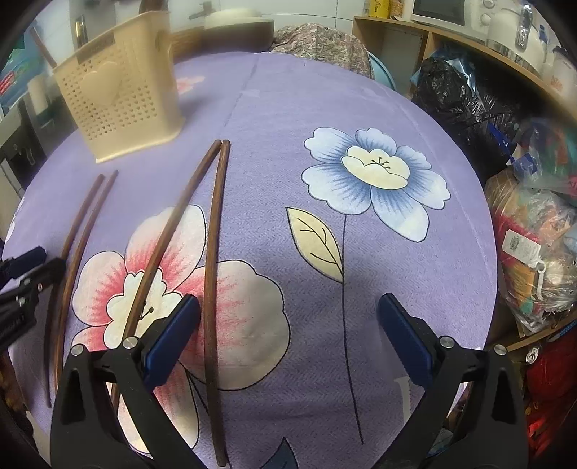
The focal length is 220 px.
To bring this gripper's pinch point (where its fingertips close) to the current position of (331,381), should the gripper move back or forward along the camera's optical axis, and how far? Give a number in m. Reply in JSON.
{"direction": "back", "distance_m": 0.039}

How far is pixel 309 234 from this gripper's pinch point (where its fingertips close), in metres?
0.04

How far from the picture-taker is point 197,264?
0.13m

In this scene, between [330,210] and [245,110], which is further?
[245,110]

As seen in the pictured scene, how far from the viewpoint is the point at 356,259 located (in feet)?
0.43

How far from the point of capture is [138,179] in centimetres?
17.4

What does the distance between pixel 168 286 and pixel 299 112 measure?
23.0cm

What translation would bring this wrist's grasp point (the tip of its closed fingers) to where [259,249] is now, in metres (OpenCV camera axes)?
(-0.019, -0.027, 0.005)

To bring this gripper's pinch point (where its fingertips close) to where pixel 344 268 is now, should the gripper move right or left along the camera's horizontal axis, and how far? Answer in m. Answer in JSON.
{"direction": "right", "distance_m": 0.032}

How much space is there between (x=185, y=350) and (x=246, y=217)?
0.09m

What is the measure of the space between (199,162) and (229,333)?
0.15m

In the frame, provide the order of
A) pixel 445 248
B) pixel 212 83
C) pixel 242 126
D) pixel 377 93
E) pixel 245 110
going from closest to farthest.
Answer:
1. pixel 445 248
2. pixel 242 126
3. pixel 245 110
4. pixel 377 93
5. pixel 212 83

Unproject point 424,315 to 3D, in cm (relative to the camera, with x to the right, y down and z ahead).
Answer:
(8.1, 4.9, 10.8)

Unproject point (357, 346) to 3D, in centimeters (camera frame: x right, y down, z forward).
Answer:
(3.5, 5.9, 10.1)

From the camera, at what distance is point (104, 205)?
15.7 centimetres

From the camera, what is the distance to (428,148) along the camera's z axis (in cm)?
20.7

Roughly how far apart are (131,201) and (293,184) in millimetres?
143

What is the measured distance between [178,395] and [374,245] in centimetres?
14.8

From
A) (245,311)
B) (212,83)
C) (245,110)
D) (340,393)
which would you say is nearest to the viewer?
(340,393)

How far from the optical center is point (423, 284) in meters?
0.12

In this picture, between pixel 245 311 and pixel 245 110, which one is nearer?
pixel 245 311

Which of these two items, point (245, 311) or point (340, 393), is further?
point (245, 311)

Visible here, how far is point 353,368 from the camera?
0.308 feet

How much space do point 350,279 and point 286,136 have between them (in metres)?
0.15

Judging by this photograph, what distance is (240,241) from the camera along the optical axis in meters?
0.14

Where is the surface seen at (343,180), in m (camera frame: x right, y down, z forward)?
(0.044, -0.042, 0.170)

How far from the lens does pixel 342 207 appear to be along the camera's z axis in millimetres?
153
